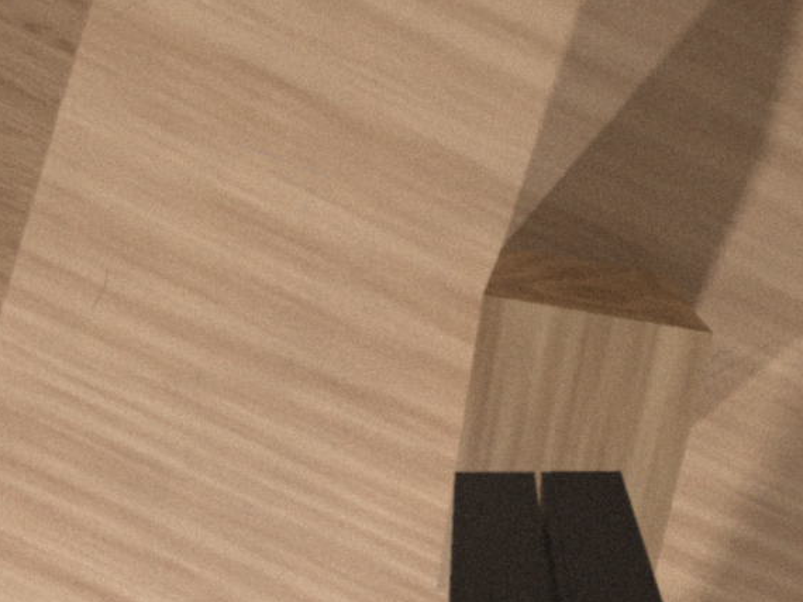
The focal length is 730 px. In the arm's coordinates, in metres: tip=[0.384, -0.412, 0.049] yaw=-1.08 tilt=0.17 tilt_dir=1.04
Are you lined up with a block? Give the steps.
Block: pixel (583, 381)
Going straight down, the gripper lands at: (537, 436)
Error right in the image ≈ 0.009 m
Error up in the image ≈ 0.013 m
Image right, in the arm's axes = (cos(yaw), sin(yaw)) = (cos(-1.08), sin(-1.08)) = (0.471, -0.882)
Image up, in the arm's axes = (-sin(yaw), cos(yaw)) = (0.882, 0.471)
Move = error right * image right + error up * image up = 0.009 * (0.471, -0.882) + 0.013 * (0.882, 0.471) = (0.016, -0.002) m
Target = tip + move = (0.384, -0.412) + (0.016, -0.002) = (0.400, -0.414) m
Length of the move = sqrt(0.016^2 + (-0.002)^2) = 0.016 m
Lined up (within 0.02 m)? 0.016 < 0.02, so yes
